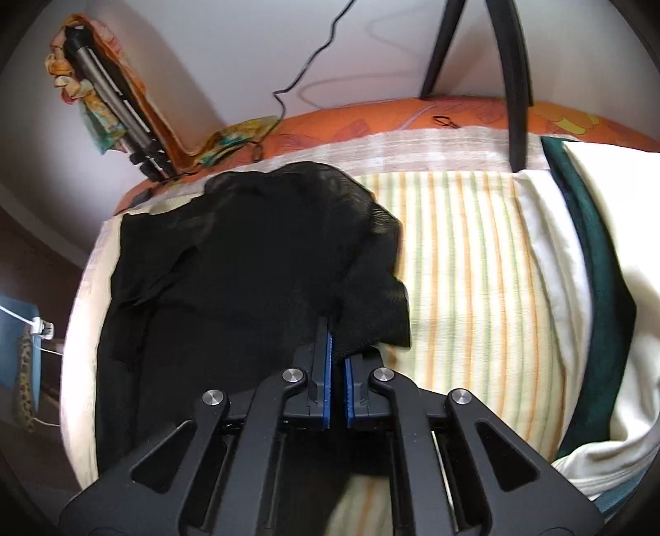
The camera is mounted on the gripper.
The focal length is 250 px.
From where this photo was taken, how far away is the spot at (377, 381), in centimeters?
7.6
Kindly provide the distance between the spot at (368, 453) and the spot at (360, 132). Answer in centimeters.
23.3
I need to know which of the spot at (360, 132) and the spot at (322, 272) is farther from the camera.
spot at (360, 132)
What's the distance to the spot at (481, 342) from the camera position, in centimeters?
10.4
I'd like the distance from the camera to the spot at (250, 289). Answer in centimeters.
15.5
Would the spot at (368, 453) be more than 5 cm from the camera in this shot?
Yes.
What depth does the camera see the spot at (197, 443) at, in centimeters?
4.8
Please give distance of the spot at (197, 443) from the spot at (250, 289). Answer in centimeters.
11.3
